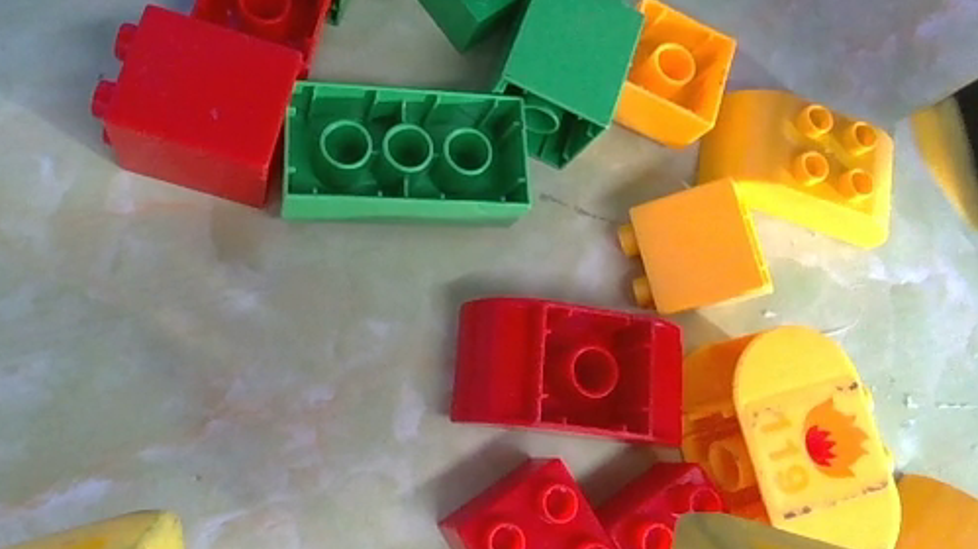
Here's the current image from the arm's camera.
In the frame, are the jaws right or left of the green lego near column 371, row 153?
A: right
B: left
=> A
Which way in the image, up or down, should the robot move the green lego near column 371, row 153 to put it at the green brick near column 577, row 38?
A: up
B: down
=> A
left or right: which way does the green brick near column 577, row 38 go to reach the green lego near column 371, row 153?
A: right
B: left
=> B
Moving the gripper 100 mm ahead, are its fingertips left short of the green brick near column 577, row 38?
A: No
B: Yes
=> B
